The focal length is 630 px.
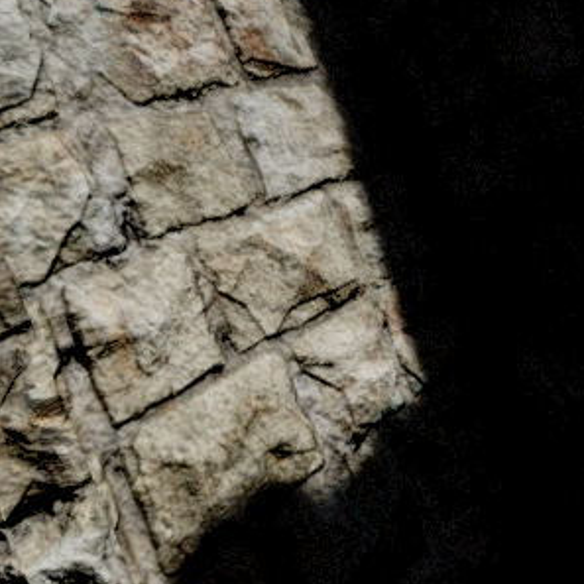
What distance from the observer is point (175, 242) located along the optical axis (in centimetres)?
188

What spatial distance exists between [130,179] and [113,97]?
0.83ft

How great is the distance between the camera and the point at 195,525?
5.81ft

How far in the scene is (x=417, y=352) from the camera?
90.6 inches

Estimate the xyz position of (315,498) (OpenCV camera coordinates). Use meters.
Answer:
(0.08, 0.61, 1.97)

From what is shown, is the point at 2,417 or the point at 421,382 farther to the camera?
the point at 421,382

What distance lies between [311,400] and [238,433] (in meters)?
0.27

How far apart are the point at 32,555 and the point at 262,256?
968 mm

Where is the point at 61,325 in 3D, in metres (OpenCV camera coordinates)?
(-0.57, 0.07, 1.68)

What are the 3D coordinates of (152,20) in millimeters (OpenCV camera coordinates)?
(-433, -862, 1960)

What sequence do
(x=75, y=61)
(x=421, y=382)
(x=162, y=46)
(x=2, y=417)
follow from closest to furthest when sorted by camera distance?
(x=2, y=417) < (x=75, y=61) < (x=162, y=46) < (x=421, y=382)

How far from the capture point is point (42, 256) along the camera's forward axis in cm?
168

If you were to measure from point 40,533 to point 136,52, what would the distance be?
1322 millimetres

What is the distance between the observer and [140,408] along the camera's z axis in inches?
68.7

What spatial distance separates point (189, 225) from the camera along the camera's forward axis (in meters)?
1.91

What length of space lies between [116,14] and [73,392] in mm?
1110

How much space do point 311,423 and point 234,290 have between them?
479mm

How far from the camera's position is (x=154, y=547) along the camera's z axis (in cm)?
171

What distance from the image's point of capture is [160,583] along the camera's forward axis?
170cm

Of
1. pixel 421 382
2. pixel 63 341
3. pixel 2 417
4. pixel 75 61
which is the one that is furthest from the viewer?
pixel 421 382

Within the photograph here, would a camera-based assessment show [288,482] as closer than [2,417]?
No

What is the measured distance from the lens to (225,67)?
81.6 inches
